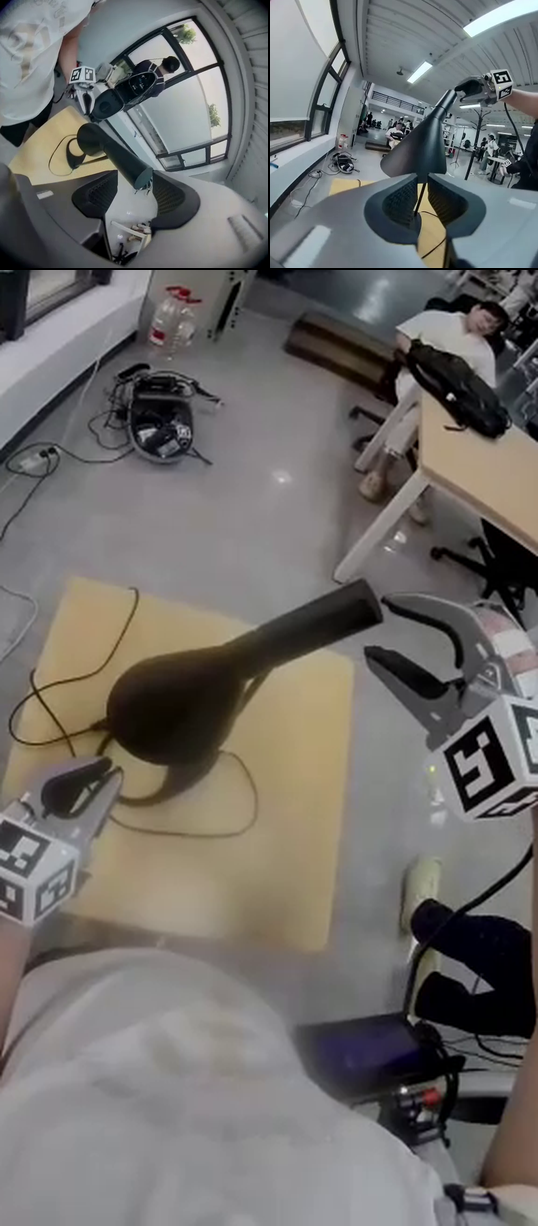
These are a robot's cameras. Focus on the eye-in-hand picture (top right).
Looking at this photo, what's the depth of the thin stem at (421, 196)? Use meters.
0.299 m
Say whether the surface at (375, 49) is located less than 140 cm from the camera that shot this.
no
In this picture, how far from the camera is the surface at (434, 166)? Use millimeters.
171 mm
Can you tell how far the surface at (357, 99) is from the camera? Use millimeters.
2487 mm
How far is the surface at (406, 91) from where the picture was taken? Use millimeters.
3996 mm
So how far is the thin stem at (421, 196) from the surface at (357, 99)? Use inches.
112.5 in
